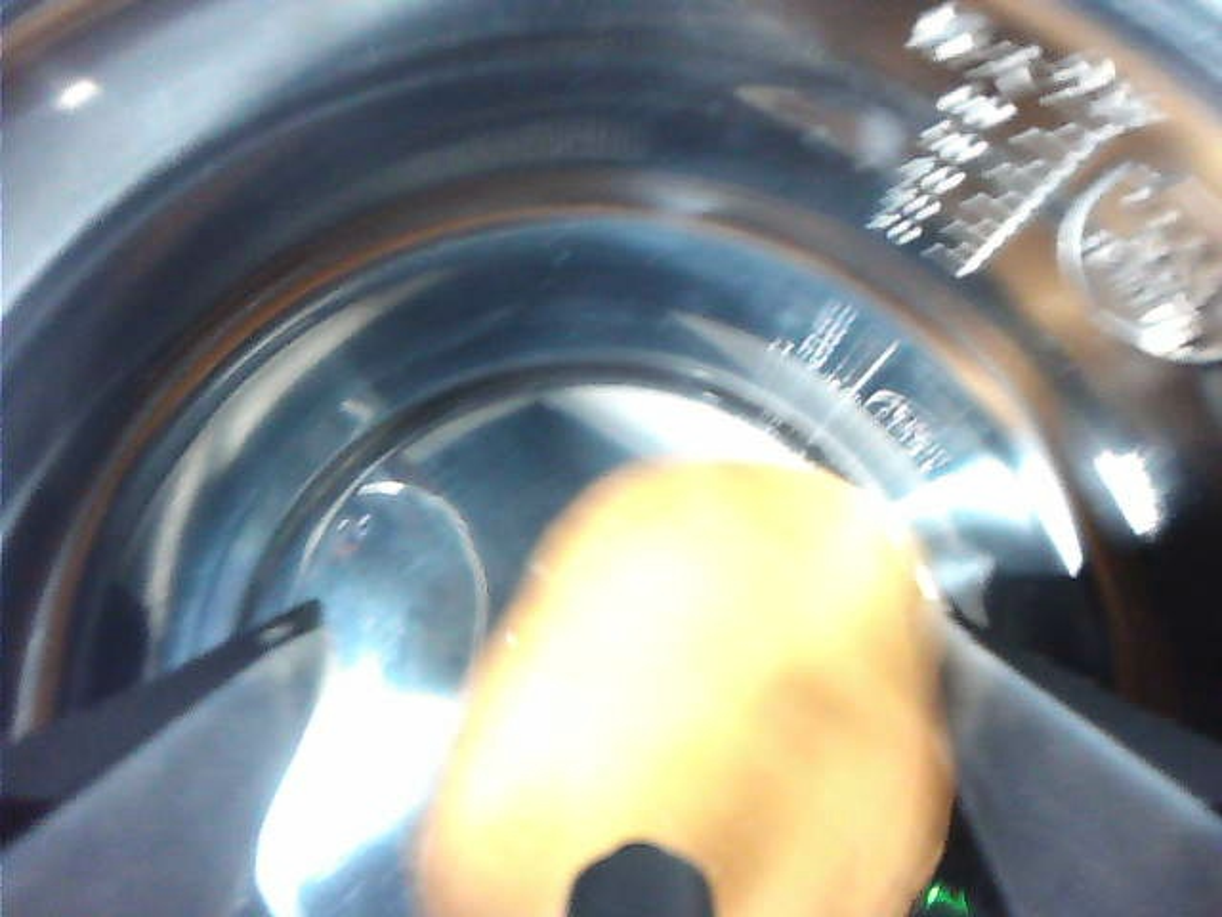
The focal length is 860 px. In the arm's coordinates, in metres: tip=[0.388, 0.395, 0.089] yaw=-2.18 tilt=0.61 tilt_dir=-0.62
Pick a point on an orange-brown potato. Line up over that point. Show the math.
Orange-brown potato: pixel (705, 669)
Spot straight below the gripper: (625, 622)
Error right in the image: about 0.007 m
Error up in the image: about -0.006 m
Image right, in the arm's axes = (cos(yaw), sin(yaw)) = (cos(-2.18), sin(-2.18)) = (-0.572, -0.820)
Image up, in the arm's axes = (-sin(yaw), cos(yaw)) = (0.820, -0.572)
Move = error right * image right + error up * image up = 0.007 * (-0.572, -0.820) + (-0.006) * (0.820, -0.572) = (-0.009, -0.002) m
Target = tip + move = (0.388, 0.395) + (-0.009, -0.002) = (0.379, 0.393) m
Distance to move = sqrt((-0.009)^2 + (-0.002)^2) = 0.009 m
Lined up before moving (within 0.02 m)? 0.009 < 0.02, so yes
